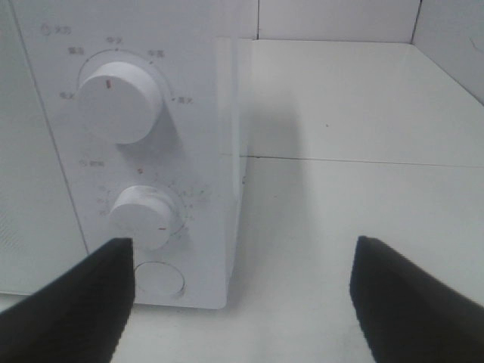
1. Is the microwave at <340, 160> on the gripper's right or left side?
right
2. What's the remaining forward stroke to the microwave at <340, 160>? (Unit: centimetres)
35.7 centimetres
